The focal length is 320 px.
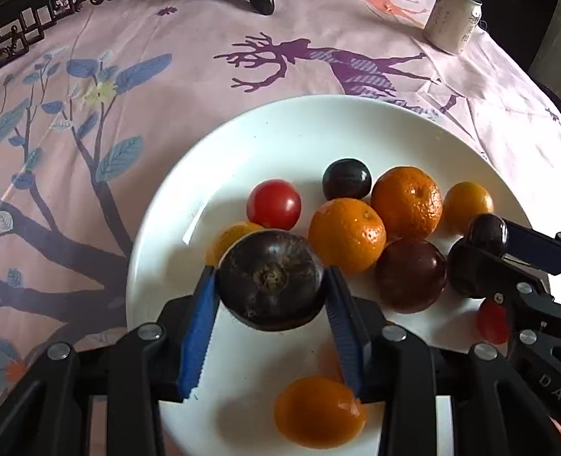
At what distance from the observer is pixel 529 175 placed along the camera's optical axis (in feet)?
0.801

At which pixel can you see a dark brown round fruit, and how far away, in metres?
(270,286), 0.114 metres

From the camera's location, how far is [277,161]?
193mm

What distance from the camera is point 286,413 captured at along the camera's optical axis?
0.116m

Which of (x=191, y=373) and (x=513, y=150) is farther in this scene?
(x=513, y=150)

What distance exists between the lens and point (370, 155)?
0.210m

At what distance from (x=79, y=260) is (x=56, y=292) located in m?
0.026

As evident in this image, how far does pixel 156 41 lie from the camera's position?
0.874ft

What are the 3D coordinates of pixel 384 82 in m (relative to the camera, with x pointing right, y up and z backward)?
(0.102, 0.138, -0.269)

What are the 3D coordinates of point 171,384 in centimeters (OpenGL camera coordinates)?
(-2.5, -3.8, -6.5)

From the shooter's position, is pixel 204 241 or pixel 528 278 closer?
pixel 528 278

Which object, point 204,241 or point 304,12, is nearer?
point 204,241

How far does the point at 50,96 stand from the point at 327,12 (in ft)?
1.132

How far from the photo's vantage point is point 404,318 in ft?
0.551

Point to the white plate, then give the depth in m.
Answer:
(188, 185), 0.162 m

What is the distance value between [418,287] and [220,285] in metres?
0.096

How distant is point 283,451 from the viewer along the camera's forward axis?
125 millimetres

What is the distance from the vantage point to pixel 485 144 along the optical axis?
253 millimetres

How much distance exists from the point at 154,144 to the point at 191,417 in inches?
6.91
